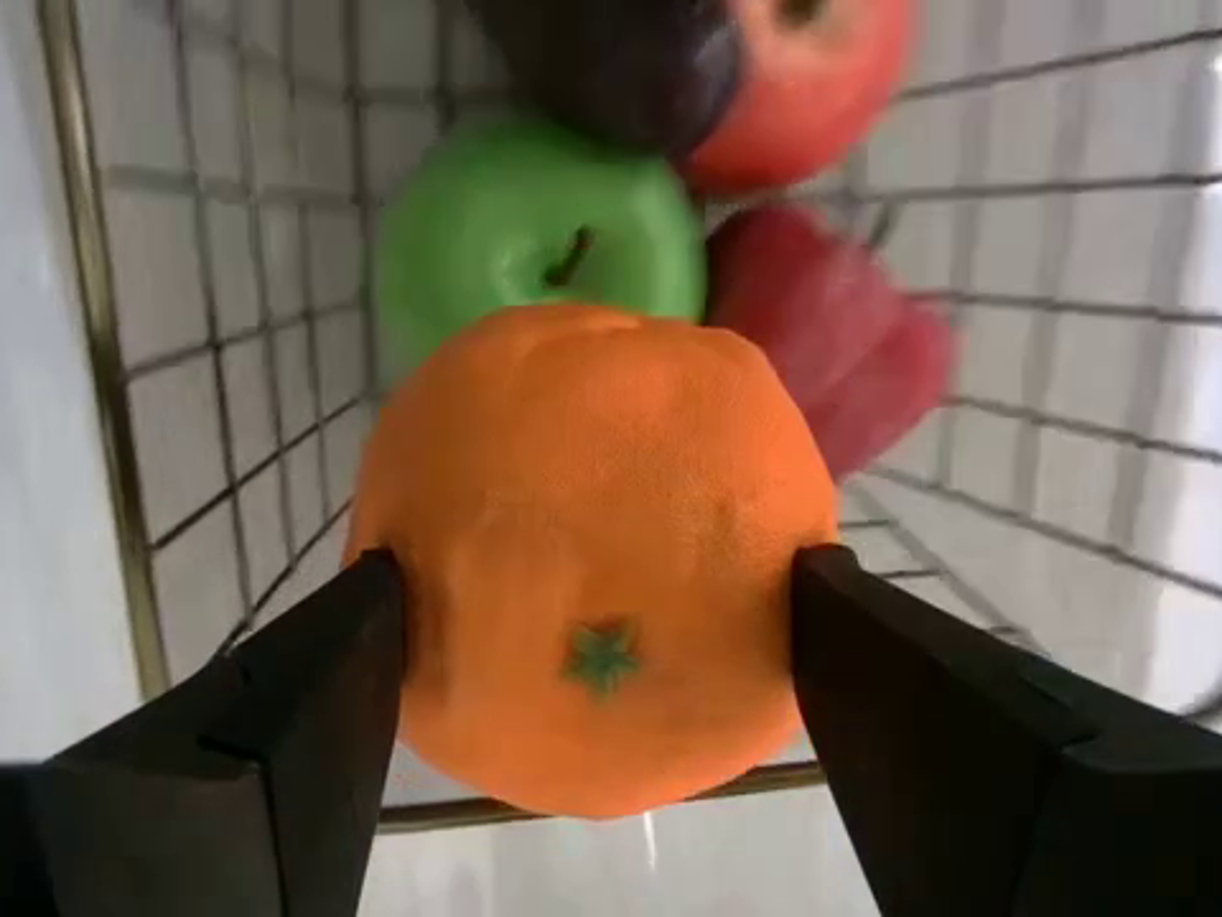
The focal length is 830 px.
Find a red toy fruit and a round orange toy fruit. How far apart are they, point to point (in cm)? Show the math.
Red toy fruit: pixel (826, 332), depth ≈ 19.3 cm
Round orange toy fruit: pixel (594, 592), depth ≈ 9.7 cm
Offset in the image plane ≈ 7.5 cm
Depth offset = 19.3 − 9.7 = 9.6 cm
Straight-line distance = √(offset in the image plane² + depth offset²) = √(7.5² + 9.6²) = 12.2 cm
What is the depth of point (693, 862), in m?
0.311
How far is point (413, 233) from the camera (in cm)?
18.4
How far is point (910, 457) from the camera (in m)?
0.283
